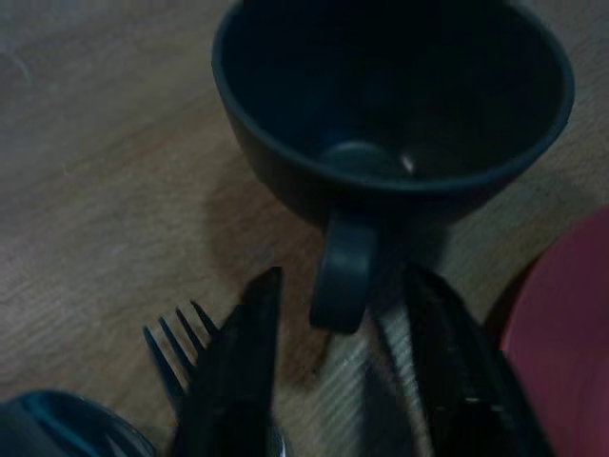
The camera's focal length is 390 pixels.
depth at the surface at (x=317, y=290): 9.8 centimetres
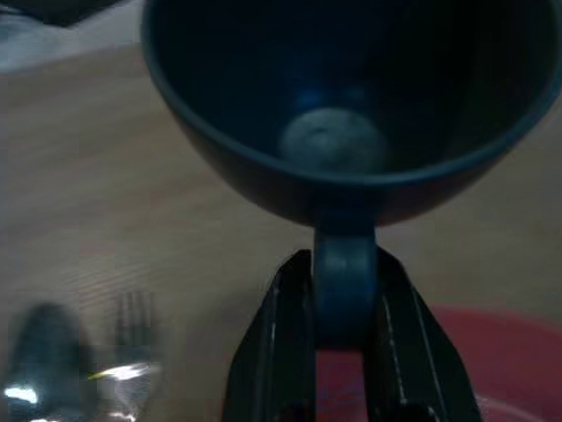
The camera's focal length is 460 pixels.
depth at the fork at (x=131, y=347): 21.5 centimetres
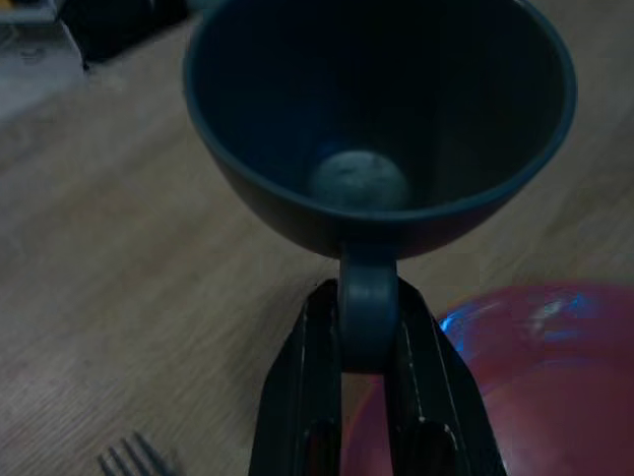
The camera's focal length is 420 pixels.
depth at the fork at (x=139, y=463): 17.7 centimetres
